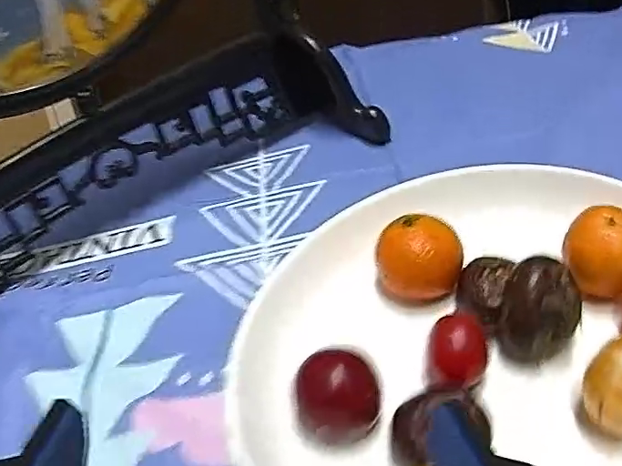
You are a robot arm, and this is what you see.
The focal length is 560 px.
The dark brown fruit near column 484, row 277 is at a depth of 0.245 m.
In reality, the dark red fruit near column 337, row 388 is 0.033 m wide.
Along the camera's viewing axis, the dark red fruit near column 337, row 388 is 0.211 m out.
